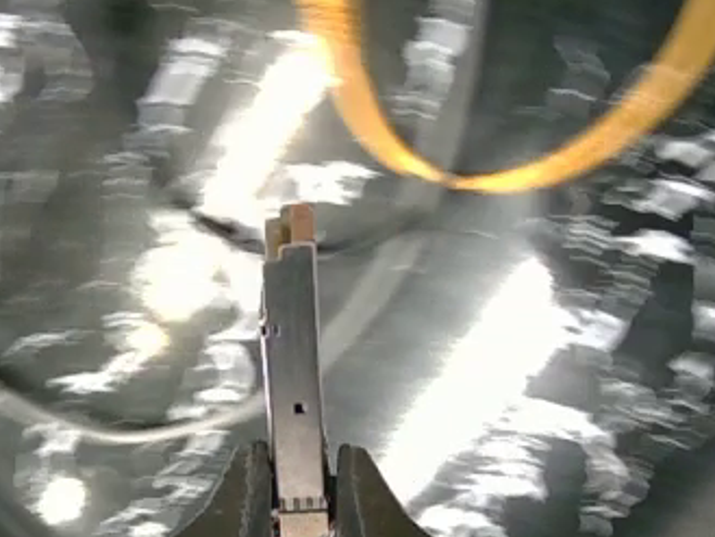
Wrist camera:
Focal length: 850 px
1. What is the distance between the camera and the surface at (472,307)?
34.9cm.
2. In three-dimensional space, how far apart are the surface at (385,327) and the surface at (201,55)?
14.2cm.
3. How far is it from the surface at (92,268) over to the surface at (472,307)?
18.4cm.
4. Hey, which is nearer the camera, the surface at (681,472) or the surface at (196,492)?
The surface at (681,472).
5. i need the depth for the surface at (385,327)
36.2cm.
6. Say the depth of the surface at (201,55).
37.6cm.
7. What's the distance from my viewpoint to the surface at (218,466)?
39.5cm.
